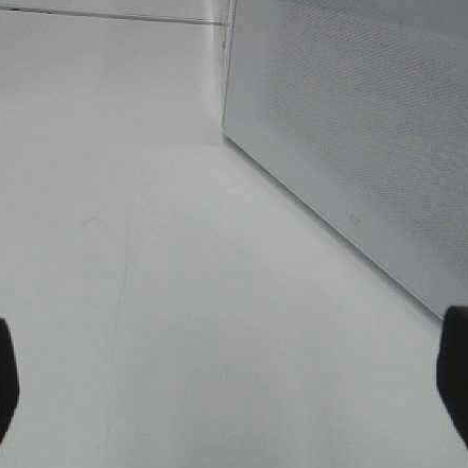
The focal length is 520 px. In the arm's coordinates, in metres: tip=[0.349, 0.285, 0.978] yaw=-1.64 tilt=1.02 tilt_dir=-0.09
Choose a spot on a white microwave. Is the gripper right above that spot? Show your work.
White microwave: at (413, 111)
Going straight down, the gripper lands: below the picture
Error right in the picture ≈ 0.129 m
Error up in the picture ≈ 0.230 m
Picture right, in the arm's axes = (cos(yaw), sin(yaw)) = (cos(-1.64), sin(-1.64)) = (-0.069, -0.998)
Picture up, in the arm's axes = (-sin(yaw), cos(yaw)) = (0.998, -0.069)
Move = error right · picture right + error up · picture up = 0.129 · (-0.069, -0.998) + 0.230 · (0.998, -0.069) = (0.221, -0.145) m
Goal = tip + move = (0.349, 0.285) + (0.221, -0.145) = (0.570, 0.140) m
Distance to move = √(0.221² + (-0.145)²) = 0.264 m
Lined up (within 0.02 m)? 0.264 ≥ 0.02, so no
